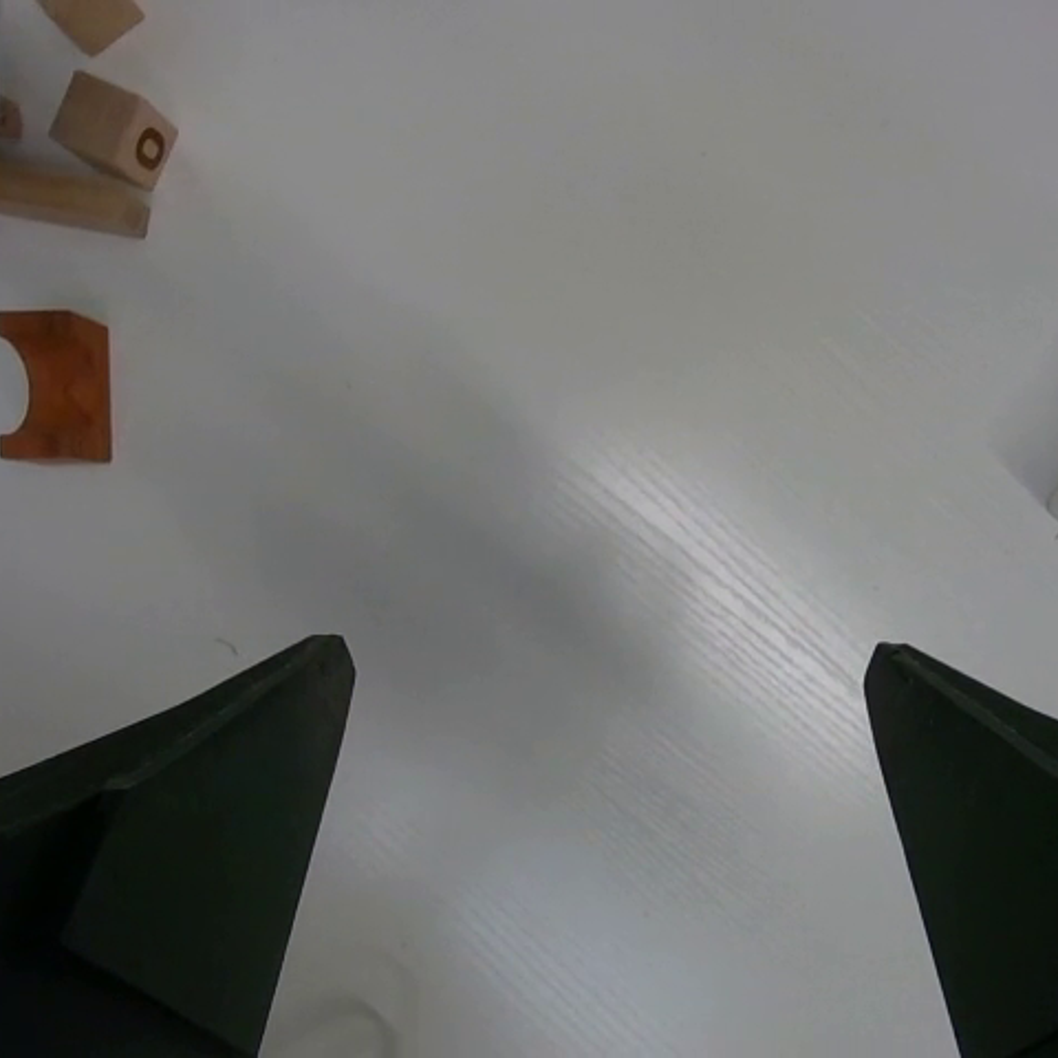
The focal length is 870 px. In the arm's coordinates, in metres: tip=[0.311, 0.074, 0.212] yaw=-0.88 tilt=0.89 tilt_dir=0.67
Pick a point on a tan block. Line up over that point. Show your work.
Tan block: at (109, 126)
Going straight down, the gripper lands at: (597, 605)
Offset right in the picture ≈ -0.196 m
Offset up in the picture ≈ 0.194 m
Picture right, in the arm's axes = (cos(yaw), sin(yaw)) = (cos(-0.88), sin(-0.88)) = (0.637, -0.771)
Picture up, in the arm's axes = (-sin(yaw), cos(yaw)) = (0.771, 0.637)
Move = offset right * picture right + offset up * picture up = -0.196 * (0.637, -0.771) + 0.194 * (0.771, 0.637) = (0.025, 0.275) m
Target = tip + move = (0.311, 0.074) + (0.025, 0.275) = (0.336, 0.349) m
Length of the move = sqrt(0.025^2 + 0.275^2) = 0.276 m
Already lined up (within 0.02 m)? 0.276 >= 0.02, so no
